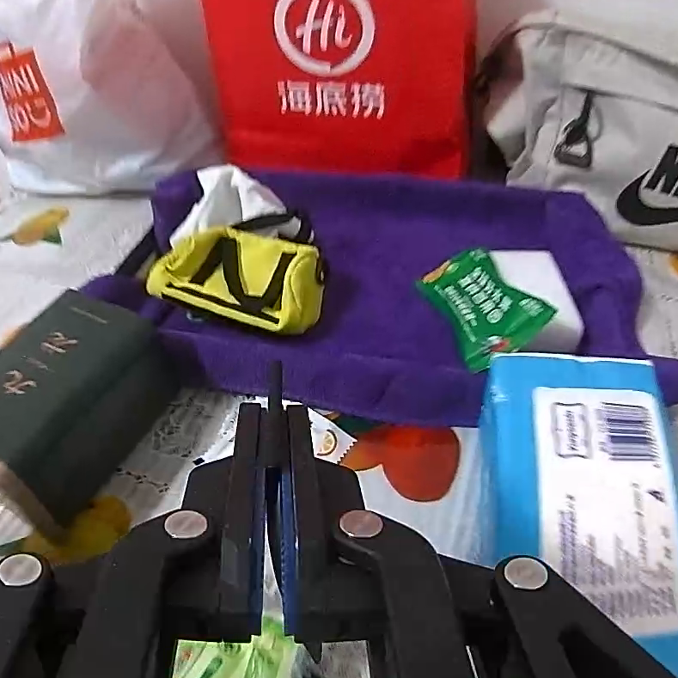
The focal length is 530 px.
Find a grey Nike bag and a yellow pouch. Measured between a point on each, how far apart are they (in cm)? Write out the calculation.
Grey Nike bag: pixel (674, 164), depth ≈ 32.2 cm
Yellow pouch: pixel (236, 284), depth ≈ 34.4 cm
Offset across the image ≈ 35.4 cm
Depth offset = 34.4 − 32.2 = 2.2 cm
Straight-line distance = √(offset across the image² + depth offset²) = √(35.4² + 2.2²) = 35.5 cm
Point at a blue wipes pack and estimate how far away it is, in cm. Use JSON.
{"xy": [589, 491], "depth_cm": 17.0}
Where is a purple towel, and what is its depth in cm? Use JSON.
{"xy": [391, 319], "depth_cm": 33.9}
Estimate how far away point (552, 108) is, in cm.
37.9
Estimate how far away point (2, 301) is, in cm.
40.8
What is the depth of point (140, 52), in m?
0.44
